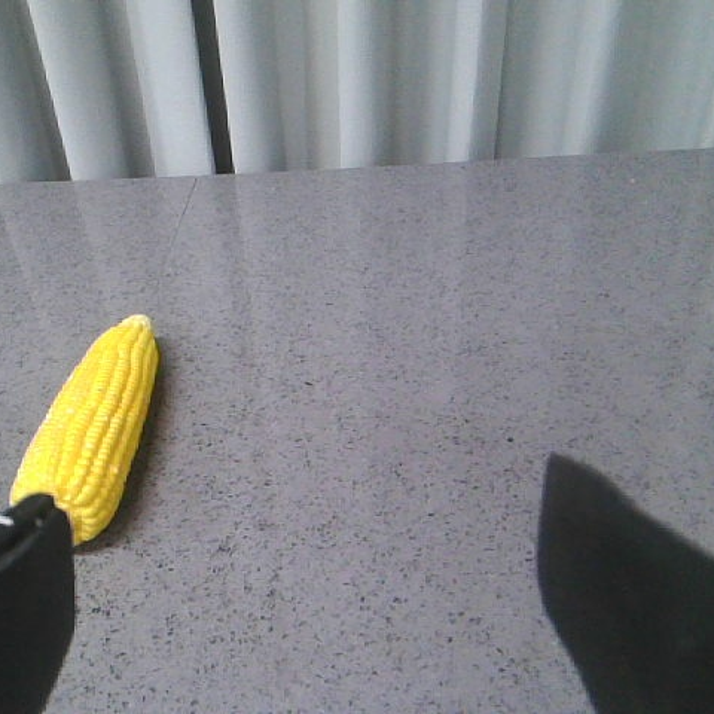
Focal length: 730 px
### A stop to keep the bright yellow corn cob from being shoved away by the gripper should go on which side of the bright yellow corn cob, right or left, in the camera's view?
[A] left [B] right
A

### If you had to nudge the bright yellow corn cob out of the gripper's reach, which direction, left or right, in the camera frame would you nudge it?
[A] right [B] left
B

